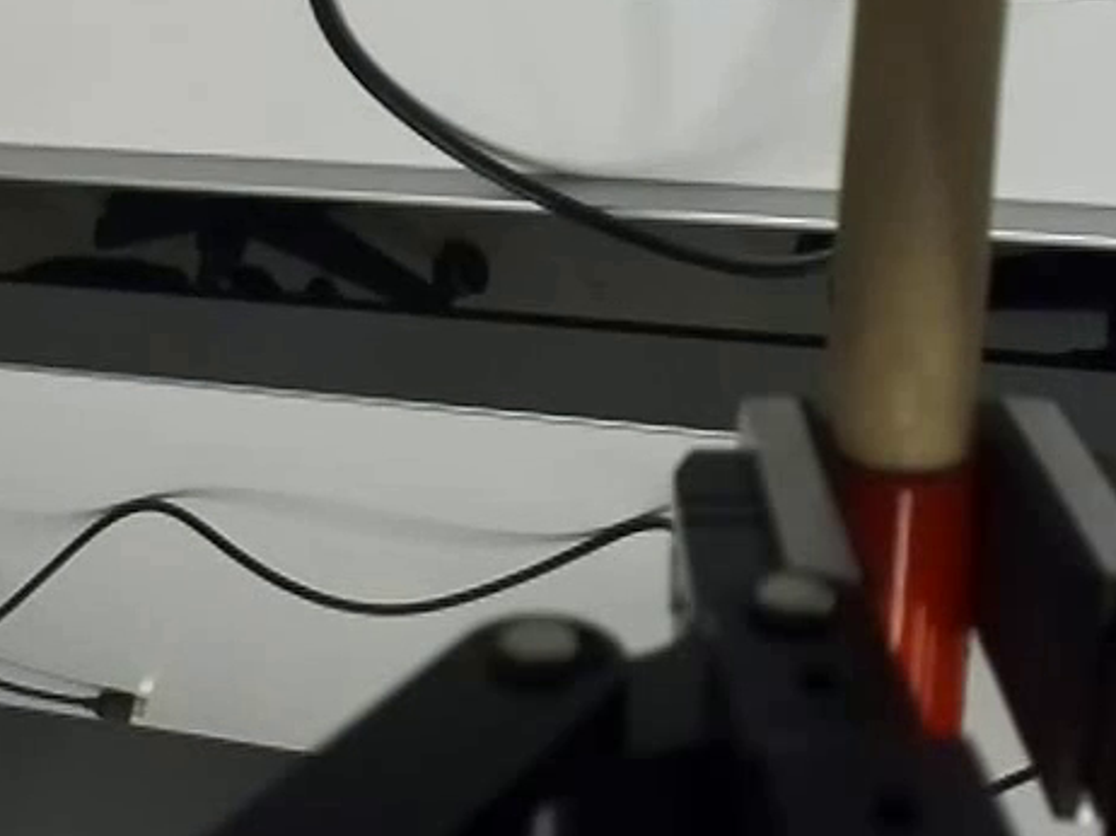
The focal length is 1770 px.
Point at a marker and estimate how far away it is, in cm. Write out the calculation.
Position in the image: (940, 1)
Endpoints: (849, 81), (998, 91)
Size in pixels = √((998 − 849)² + (91 − 81)²) = 149 px
Physical size ≈ 1.3 cm
Depth = focal length × physical size / size in pixels = 1770 × 1.3 / 149 = 15.4 cm
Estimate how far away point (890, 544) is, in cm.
15.8
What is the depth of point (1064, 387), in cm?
68.4
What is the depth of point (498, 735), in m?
0.111
